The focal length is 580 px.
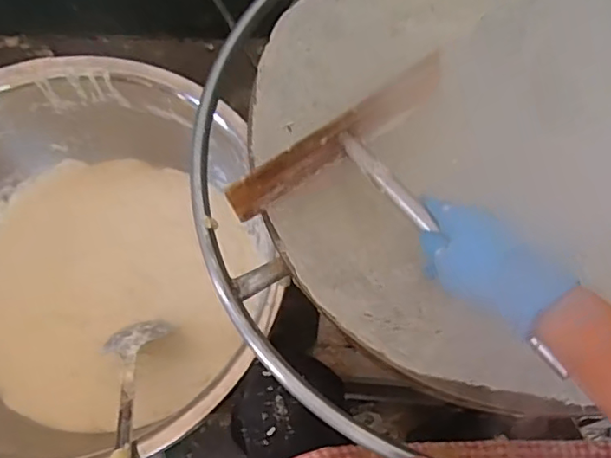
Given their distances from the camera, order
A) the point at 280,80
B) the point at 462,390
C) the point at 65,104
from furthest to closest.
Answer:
the point at 65,104
the point at 280,80
the point at 462,390

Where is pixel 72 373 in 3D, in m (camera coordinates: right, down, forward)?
(-0.331, 0.215, 0.879)

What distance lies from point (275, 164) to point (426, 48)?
0.745 feet

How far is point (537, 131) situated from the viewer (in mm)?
545

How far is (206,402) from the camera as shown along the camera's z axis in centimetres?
66.5

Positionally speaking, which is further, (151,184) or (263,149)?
(151,184)

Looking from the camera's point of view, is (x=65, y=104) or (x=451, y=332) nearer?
(x=451, y=332)

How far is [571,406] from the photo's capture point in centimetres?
45.2

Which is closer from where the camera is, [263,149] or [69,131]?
[263,149]

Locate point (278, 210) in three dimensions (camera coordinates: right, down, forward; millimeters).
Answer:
(-22, -15, 560)

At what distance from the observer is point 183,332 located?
0.889m

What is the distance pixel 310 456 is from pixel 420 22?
46.6 cm

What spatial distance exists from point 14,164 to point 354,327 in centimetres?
67.7

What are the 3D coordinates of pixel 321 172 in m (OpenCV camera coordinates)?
(0.018, -0.051, 0.565)

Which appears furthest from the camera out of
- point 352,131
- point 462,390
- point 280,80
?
point 280,80

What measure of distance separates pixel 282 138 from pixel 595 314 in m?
0.357

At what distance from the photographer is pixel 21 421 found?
2.689ft

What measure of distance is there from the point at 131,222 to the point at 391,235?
0.549m

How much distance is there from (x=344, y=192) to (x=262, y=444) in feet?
0.848

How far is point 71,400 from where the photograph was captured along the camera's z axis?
86.0 centimetres

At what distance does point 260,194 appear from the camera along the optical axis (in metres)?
0.539

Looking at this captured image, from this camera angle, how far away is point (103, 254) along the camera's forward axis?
37.28 inches

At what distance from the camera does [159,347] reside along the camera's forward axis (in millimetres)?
871
